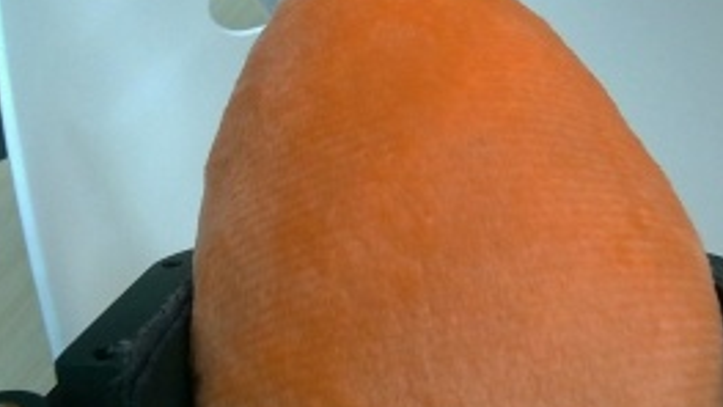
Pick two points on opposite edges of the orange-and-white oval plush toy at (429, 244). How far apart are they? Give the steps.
Actual size: about 6.3 cm
Edges: (199, 244), (699, 244)
Size in pixels = 699 - 199 = 500 px
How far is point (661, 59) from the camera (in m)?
0.20
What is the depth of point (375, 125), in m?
0.07
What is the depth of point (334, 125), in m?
0.07
